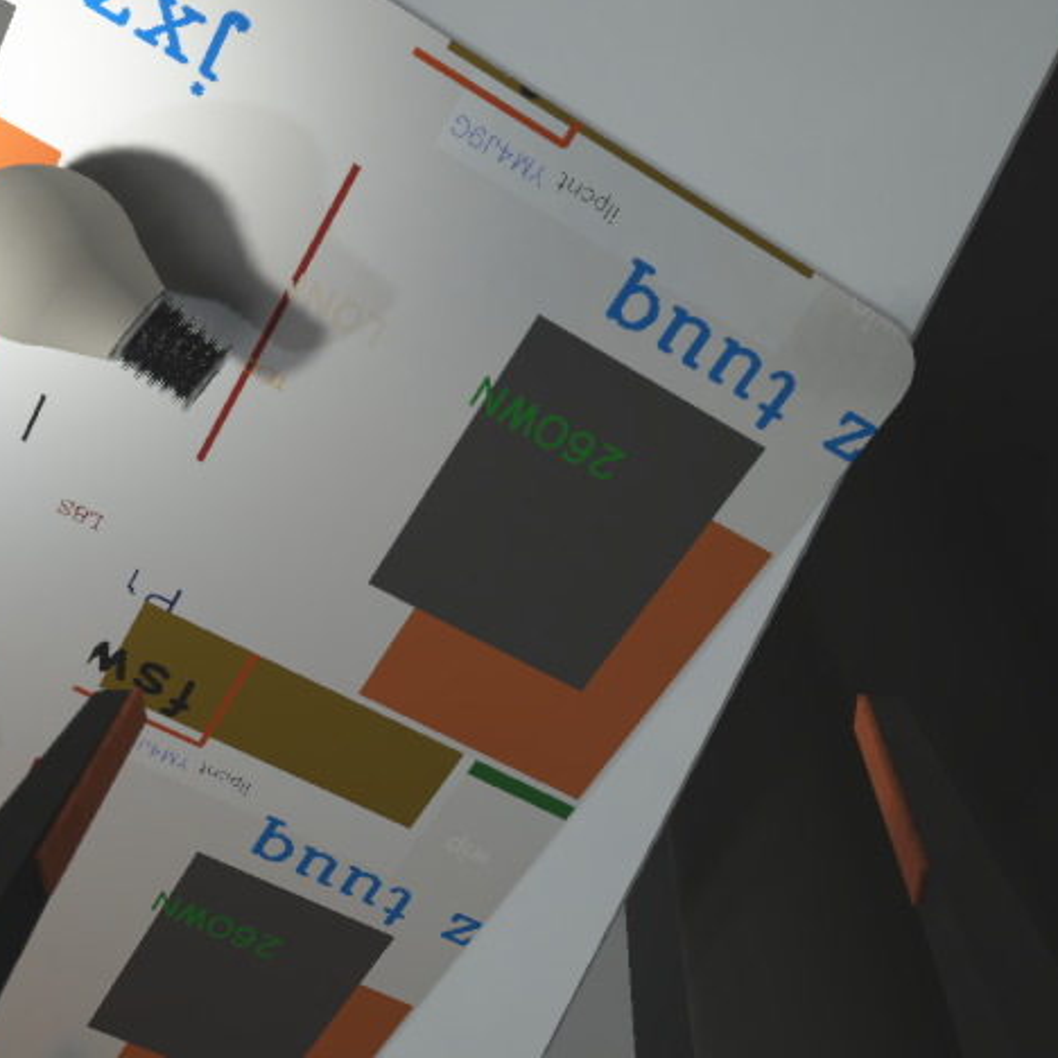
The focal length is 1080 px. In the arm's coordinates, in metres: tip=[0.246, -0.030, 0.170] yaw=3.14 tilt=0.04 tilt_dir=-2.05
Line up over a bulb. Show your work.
Bulb: pixel (68, 276)
Spot straight below the gripper: (529, 350)
Error right in the image ≈ -0.079 m
Error up in the image ≈ 0.024 m
Image right, in the arm's axes = (cos(yaw), sin(yaw)) = (cos(3.14), sin(3.14)) = (-1.000, 0.002)
Image up, in the arm's axes = (-sin(yaw), cos(yaw)) = (-0.002, -1.000)
Move = error right × image right + error up × image up = -0.079 × (-1.000, 0.002) + 0.024 × (-0.002, -1.000) = (0.079, -0.024) m
New position = tip + move = (0.246, -0.030) + (0.079, -0.024) = (0.325, -0.054) m
Distance to move = √(0.079² + (-0.024)²) = 0.083 m
Lined up to begin with (within 0.02 m)? 0.083 ≥ 0.02, so no
